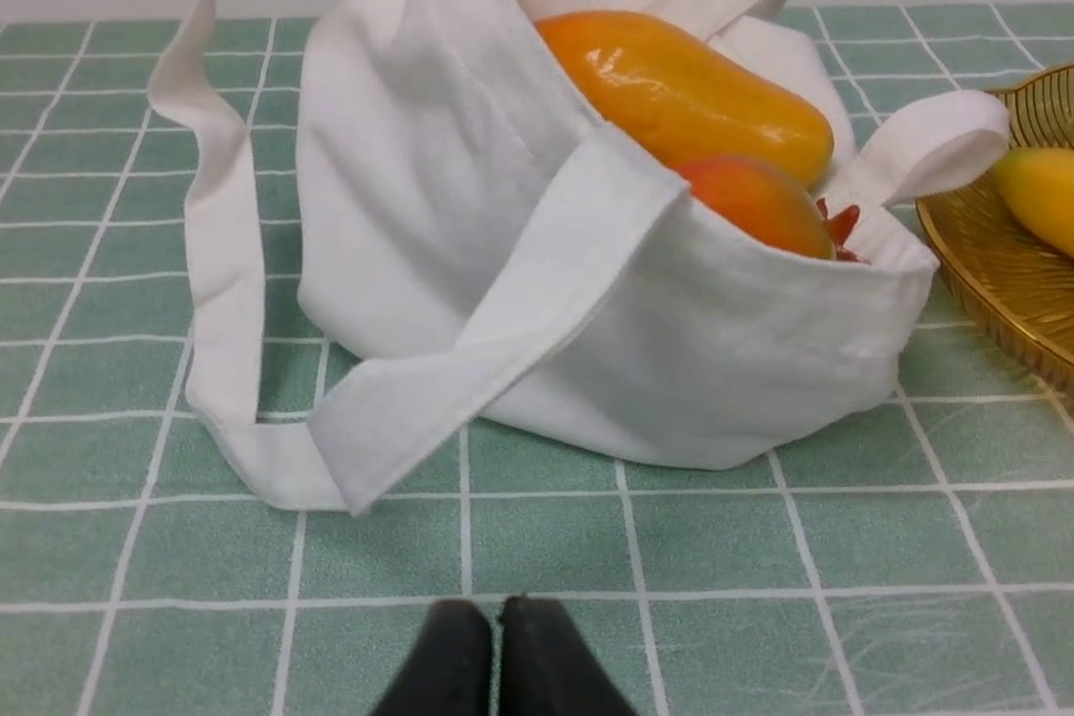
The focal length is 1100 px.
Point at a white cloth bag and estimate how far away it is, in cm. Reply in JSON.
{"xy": [546, 298], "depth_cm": 23.4}
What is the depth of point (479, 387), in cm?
22.1
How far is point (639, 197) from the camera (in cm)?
23.8
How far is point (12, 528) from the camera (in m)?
0.308
